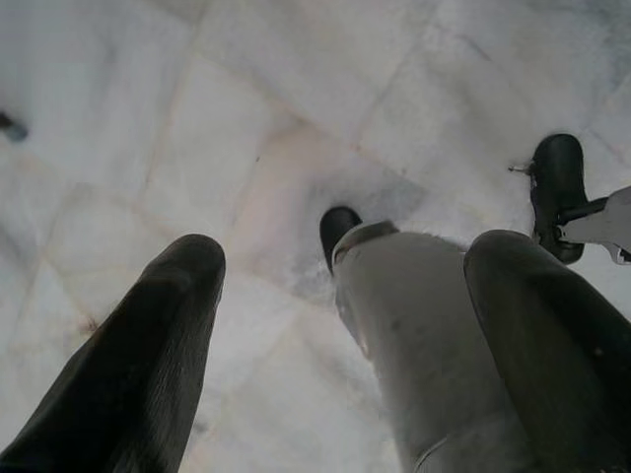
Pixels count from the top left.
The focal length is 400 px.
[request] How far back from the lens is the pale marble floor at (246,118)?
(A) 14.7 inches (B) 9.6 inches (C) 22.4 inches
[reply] (C)
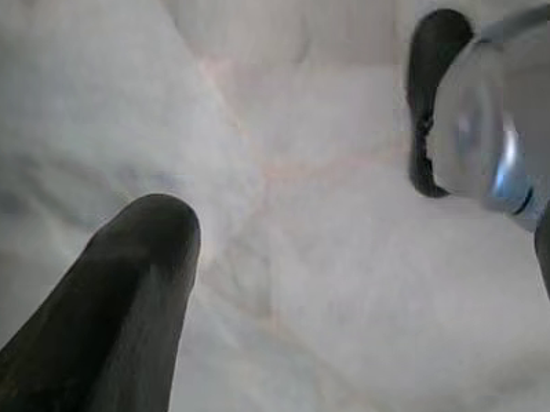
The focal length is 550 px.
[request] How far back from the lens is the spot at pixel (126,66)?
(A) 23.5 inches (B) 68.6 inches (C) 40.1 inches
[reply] (A)
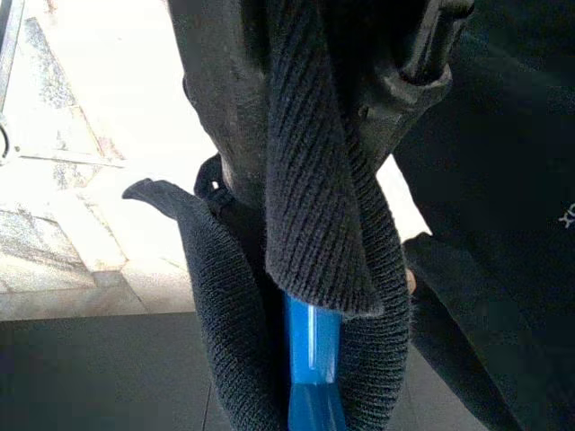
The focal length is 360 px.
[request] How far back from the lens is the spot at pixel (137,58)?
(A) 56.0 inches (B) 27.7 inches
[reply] (B)
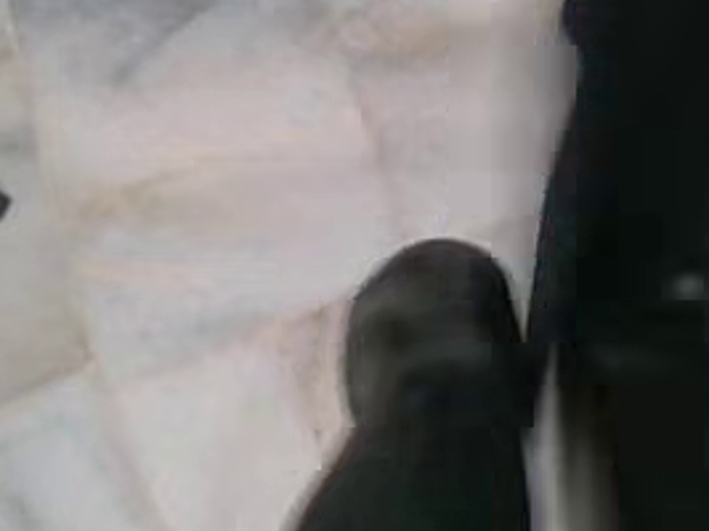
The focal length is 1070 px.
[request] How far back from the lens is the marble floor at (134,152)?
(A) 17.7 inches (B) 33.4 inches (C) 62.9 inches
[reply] (B)
